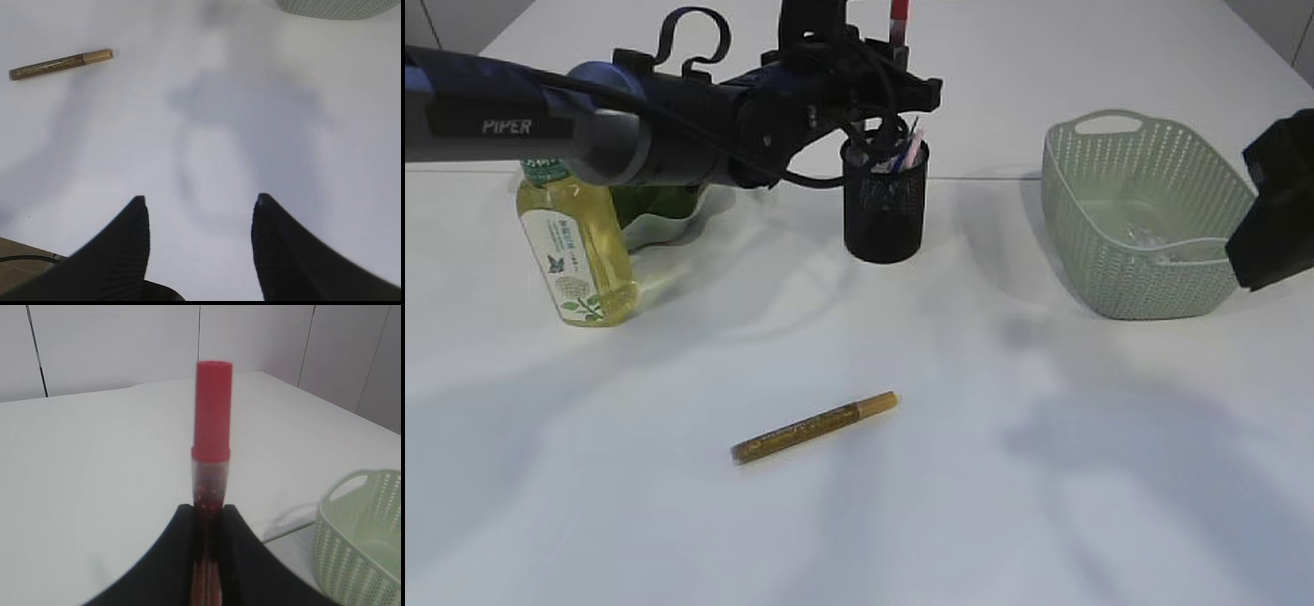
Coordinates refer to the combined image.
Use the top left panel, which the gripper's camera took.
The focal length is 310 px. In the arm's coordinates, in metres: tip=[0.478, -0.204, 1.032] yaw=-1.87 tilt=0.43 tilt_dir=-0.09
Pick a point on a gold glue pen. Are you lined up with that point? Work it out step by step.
Gold glue pen: at (61, 65)
Going straight down, the gripper lands at: (214, 158)
Offset right in the image ≈ -0.183 m
Offset up in the image ≈ 0.112 m
Image right, in the arm's axes = (cos(yaw), sin(yaw)) = (cos(-1.87), sin(-1.87)) = (-0.295, -0.956)
Image up, in the arm's axes = (-sin(yaw), cos(yaw)) = (0.956, -0.295)
Move = offset right × image right + offset up × image up = -0.183 × (-0.295, -0.956) + 0.112 × (0.956, -0.295) = (0.161, 0.142) m
Target = tip + move = (0.478, -0.204) + (0.161, 0.142) = (0.639, -0.062) m
Length of the move = √(0.161² + 0.142²) = 0.215 m
Lined up (within 0.02 m)? 0.215 ≥ 0.02, so no
